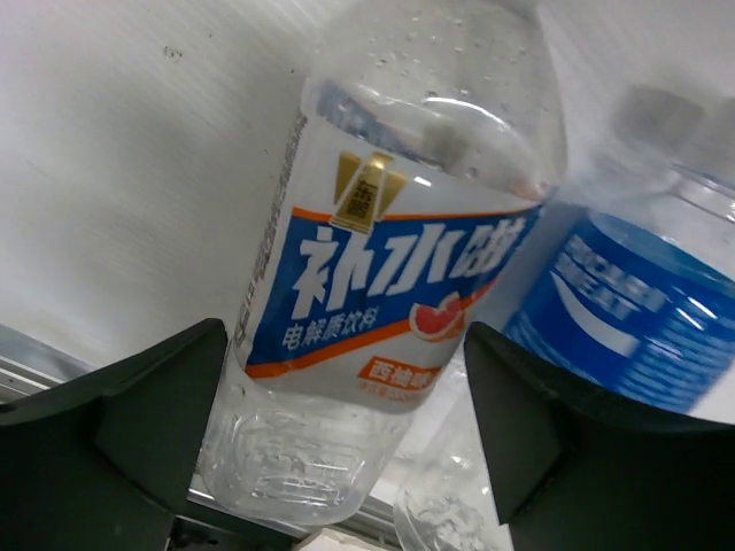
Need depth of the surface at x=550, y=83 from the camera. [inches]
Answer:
5.6 in
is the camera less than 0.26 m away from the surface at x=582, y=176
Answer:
yes
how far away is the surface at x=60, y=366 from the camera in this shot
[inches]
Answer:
7.7 in
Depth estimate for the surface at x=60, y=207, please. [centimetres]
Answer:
15.6 cm
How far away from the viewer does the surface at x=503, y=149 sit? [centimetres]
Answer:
9.5 cm
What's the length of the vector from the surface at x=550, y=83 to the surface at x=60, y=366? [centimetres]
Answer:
22.3 cm
